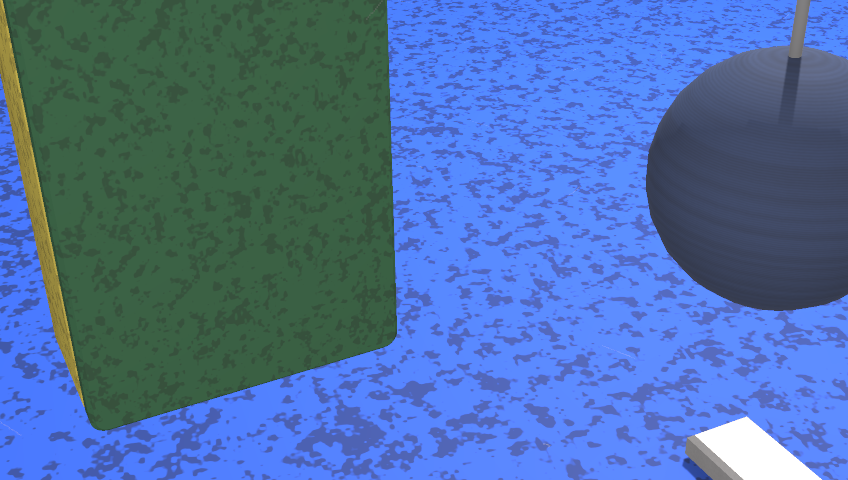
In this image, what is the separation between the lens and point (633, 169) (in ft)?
2.251

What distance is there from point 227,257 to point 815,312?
39.6 cm

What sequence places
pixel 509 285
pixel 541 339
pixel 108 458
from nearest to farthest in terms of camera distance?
pixel 108 458 < pixel 541 339 < pixel 509 285

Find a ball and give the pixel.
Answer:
(757, 179)

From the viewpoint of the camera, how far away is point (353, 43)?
0.217 m

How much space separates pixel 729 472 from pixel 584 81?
431mm

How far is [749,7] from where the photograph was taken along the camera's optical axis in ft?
3.140

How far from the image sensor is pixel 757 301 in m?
0.279

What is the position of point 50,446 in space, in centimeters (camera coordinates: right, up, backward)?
(-15.2, -8.4, -46.4)

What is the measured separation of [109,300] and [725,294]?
0.494 feet

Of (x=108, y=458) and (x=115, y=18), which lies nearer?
(x=115, y=18)

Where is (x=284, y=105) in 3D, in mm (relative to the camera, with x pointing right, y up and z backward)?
(-26, 25, -216)

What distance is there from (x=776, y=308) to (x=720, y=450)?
17.3cm

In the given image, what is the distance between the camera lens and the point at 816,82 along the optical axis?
263 millimetres

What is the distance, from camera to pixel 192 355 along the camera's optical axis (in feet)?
0.757

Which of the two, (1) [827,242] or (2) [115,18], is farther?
(1) [827,242]

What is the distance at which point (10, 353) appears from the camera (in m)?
0.522

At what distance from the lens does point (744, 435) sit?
1.470 ft
